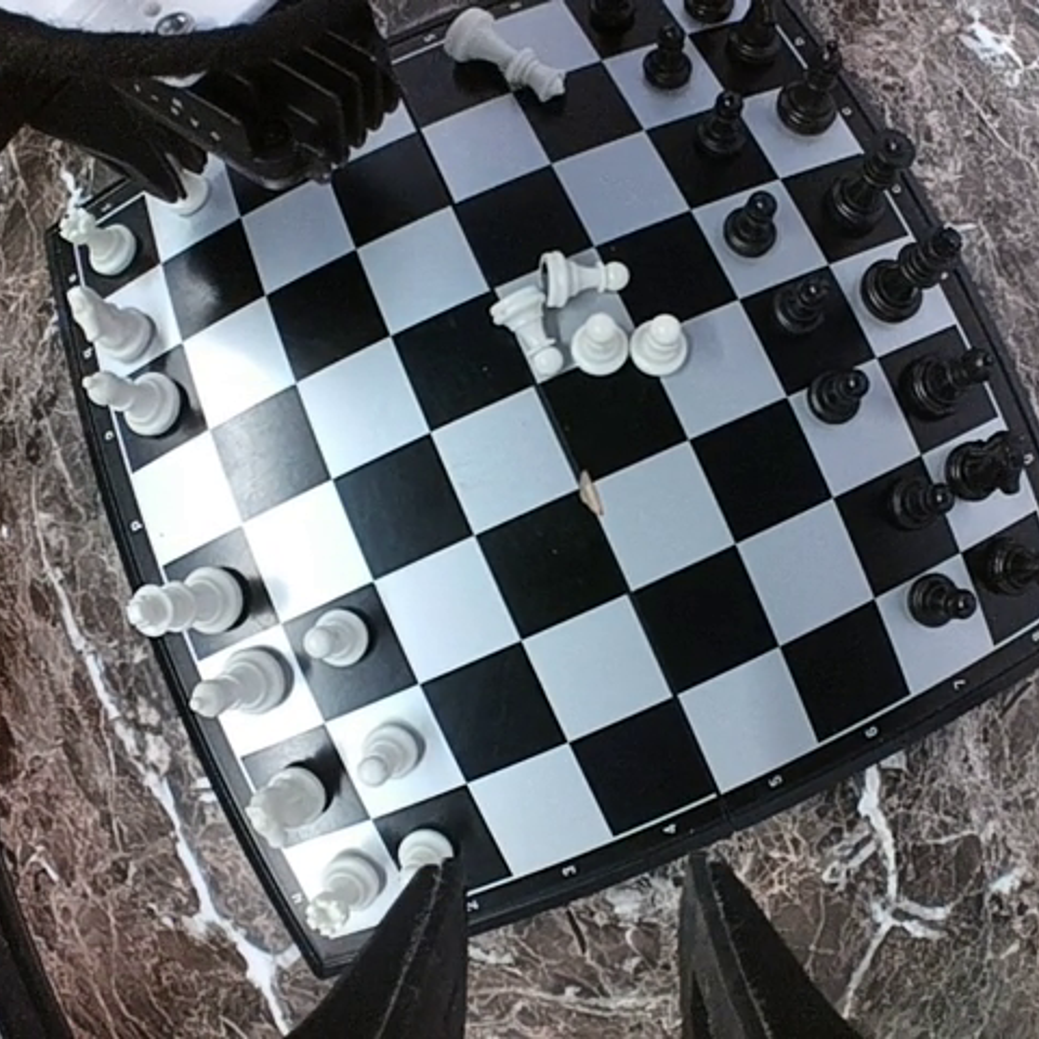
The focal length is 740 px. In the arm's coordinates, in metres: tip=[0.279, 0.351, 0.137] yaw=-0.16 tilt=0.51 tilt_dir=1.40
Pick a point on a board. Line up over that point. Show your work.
Board: at (630, 676)
Spot straight below the gripper: (571, 733)
Offset right in the picture: about 0.017 m
Offset up in the picture: about 0.016 m
Picture right, in the arm's axes = (cos(yaw), sin(yaw)) = (cos(-0.16), sin(-0.16)) = (0.987, -0.159)
Picture up, in the arm's axes = (-sin(yaw), cos(yaw)) = (0.159, 0.987)
Move = offset right * picture right + offset up * picture up = 0.017 * (0.987, -0.159) + 0.016 * (0.159, 0.987) = (0.019, 0.013) m
Target = tip + move = (0.279, 0.351) + (0.019, 0.013) = (0.298, 0.364) m
Distance to move = sqrt(0.019^2 + 0.013^2) = 0.023 m
Lined up already (within 0.02 m)? 0.023 >= 0.02, so no
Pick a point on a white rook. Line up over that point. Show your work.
White rook: at (150, 401)
Spot straight below the gripper: (571, 733)
Offset right in the picture: about -0.125 m
Offset up in the picture: about 0.095 m
Picture right, in the arm's axes = (cos(yaw), sin(yaw)) = (cos(-0.16), sin(-0.16)) = (0.987, -0.159)
Picture up, in the arm's axes = (-sin(yaw), cos(yaw)) = (0.159, 0.987)
Move = offset right * picture right + offset up * picture up = -0.125 * (0.987, -0.159) + 0.095 * (0.159, 0.987) = (-0.108, 0.114) m
Target = tip + move = (0.279, 0.351) + (-0.108, 0.114) = (0.171, 0.465) m
Distance to move = sqrt((-0.108)^2 + 0.114^2) = 0.157 m
Lined up already (within 0.02 m)? 0.157 >= 0.02, so no
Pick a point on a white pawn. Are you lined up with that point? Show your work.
White pawn: at (208, 600)
Spot straight below the gripper: (571, 733)
Offset right in the picture: about -0.101 m
Offset up in the picture: about 0.036 m
Picture right, in the arm's axes = (cos(yaw), sin(yaw)) = (cos(-0.16), sin(-0.16)) = (0.987, -0.159)
Picture up, in the arm's axes = (-sin(yaw), cos(yaw)) = (0.159, 0.987)
Move = offset right * picture right + offset up * picture up = -0.101 * (0.987, -0.159) + 0.036 * (0.159, 0.987) = (-0.094, 0.052) m
Target = tip + move = (0.279, 0.351) + (-0.094, 0.052) = (0.185, 0.403) m
Distance to move = sqrt((-0.094)^2 + 0.052^2) = 0.107 m
Lined up (within 0.02 m)? 0.107 >= 0.02, so no
